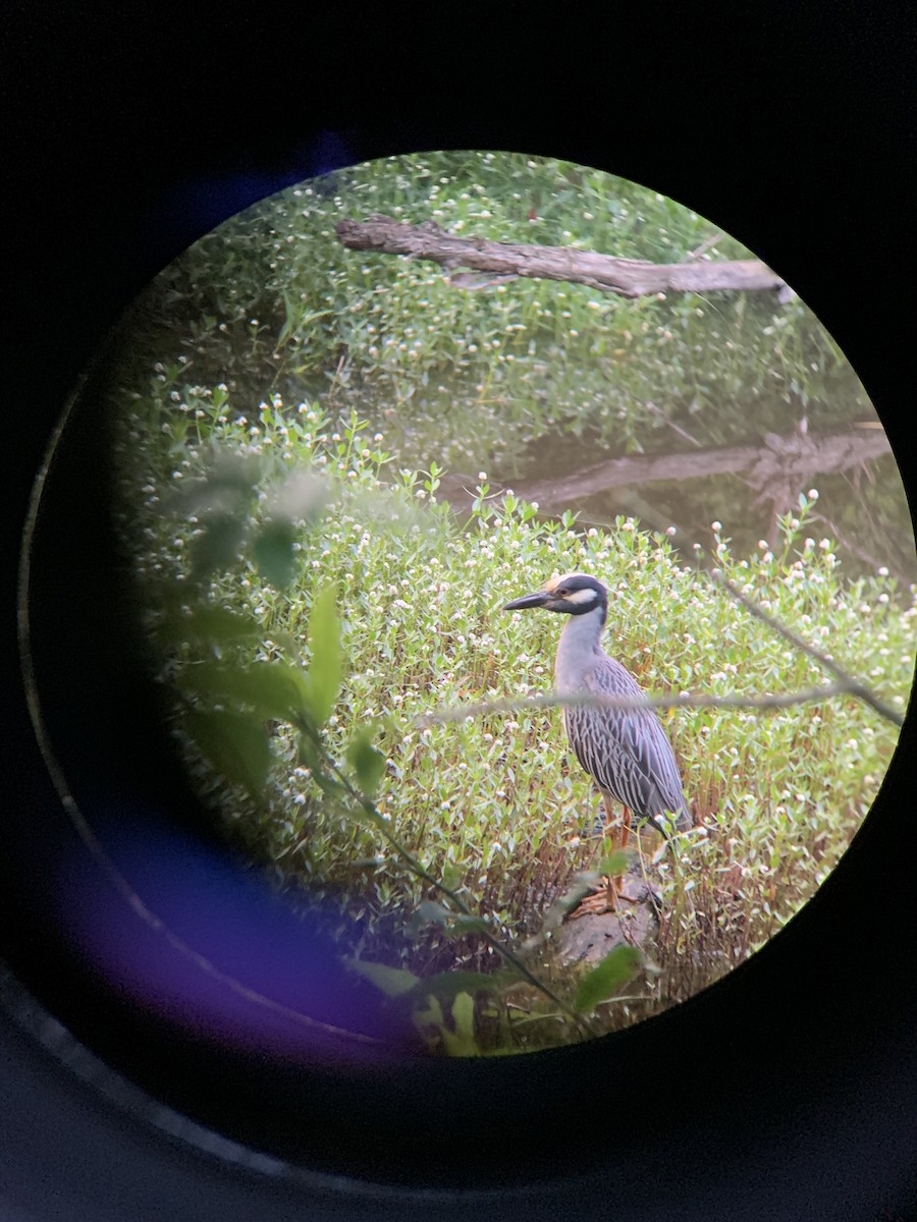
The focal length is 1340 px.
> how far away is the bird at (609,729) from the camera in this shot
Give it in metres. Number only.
2.418
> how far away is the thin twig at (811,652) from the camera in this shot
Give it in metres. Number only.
2.401
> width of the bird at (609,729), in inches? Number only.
6.3
